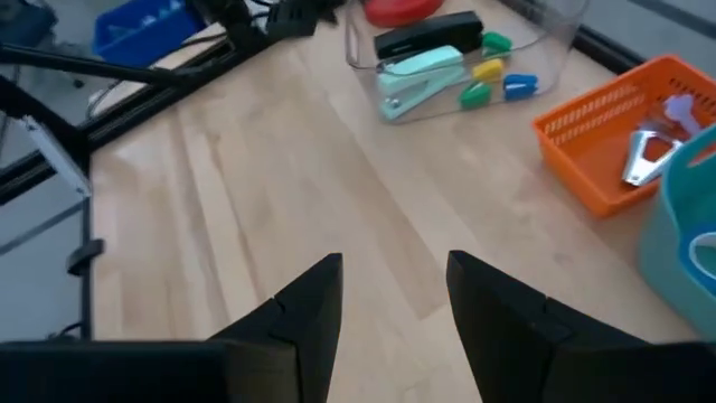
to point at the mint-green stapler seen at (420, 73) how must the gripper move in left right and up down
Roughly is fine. right 0.06 metres, up 0.05 metres
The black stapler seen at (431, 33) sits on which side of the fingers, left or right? right
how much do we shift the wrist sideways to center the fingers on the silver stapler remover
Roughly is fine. right 0.27 metres
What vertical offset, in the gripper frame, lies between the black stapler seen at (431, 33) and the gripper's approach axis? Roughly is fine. up 0.10 metres
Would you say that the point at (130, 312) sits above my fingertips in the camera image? no
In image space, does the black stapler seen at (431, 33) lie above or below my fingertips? above
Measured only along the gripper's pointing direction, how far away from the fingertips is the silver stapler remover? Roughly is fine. 0.25 metres
